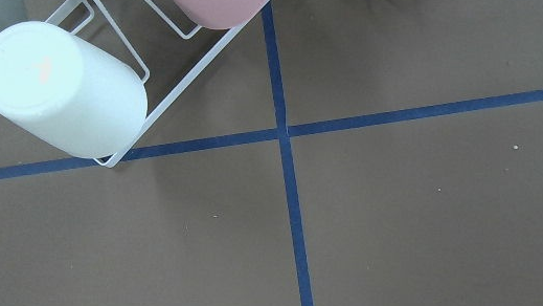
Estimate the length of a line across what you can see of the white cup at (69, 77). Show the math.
Real span ≈ 6.2 cm
Edges: (37, 135), (89, 43)
Span in pixels = √((89 − 37)² + (135 − 43)²) = 106 px
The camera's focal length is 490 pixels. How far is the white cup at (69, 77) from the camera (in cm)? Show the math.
Distance = focal length × real span / span in pixels = 490 × 6.2 / 106 = 28.7 cm
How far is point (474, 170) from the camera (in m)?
0.418
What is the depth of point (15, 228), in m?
0.413
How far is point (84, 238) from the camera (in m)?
0.412
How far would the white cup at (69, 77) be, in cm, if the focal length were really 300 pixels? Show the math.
Distance = focal length × real span / span in pixels = 300 × 6.2 / 106 = 17.5 cm
